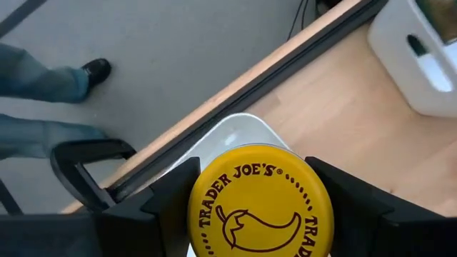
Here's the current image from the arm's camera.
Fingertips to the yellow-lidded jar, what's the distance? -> 3.6 cm.
